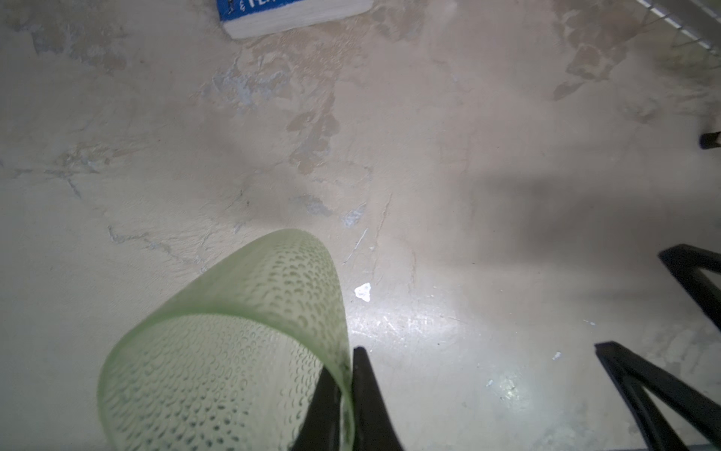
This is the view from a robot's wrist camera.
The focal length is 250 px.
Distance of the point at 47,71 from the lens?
21.4 centimeters
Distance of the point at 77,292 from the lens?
22.6 centimeters
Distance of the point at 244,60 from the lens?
22.7 centimeters
